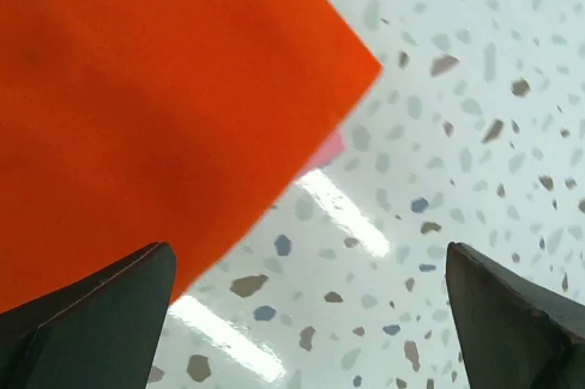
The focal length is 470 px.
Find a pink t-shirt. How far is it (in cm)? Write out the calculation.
Pixel: (329, 151)
Edges: (311, 171), (342, 137)
Span in pixels = sqrt((342 - 311)**2 + (171 - 137)**2) = 46 px
Physical span ~ 2.8 cm
Distance = focal length * physical span / span in pixels = 470 * 2.8 / 46 = 28.6 cm
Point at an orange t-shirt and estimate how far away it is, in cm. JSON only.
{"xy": [112, 64], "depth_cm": 21.1}
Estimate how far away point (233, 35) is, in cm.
23.1
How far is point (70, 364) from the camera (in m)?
0.09
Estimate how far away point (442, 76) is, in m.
0.36
